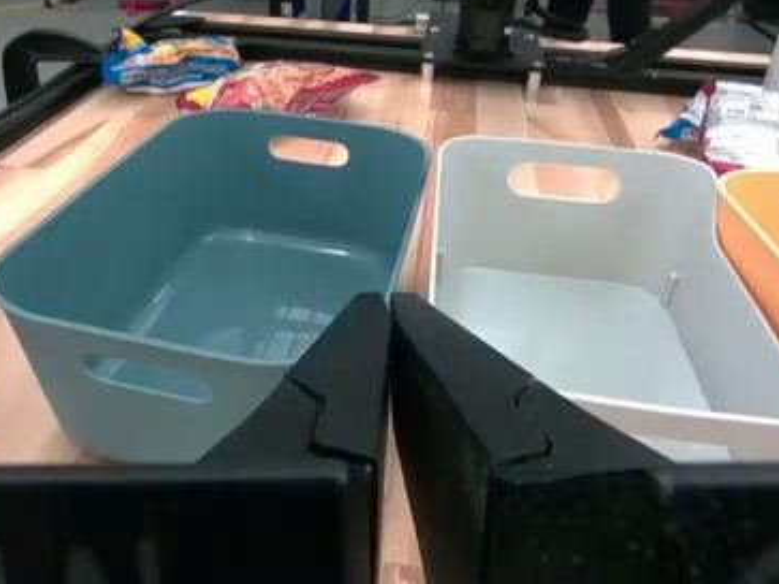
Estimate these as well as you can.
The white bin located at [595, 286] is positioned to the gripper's right.
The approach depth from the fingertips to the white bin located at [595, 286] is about ten inches.
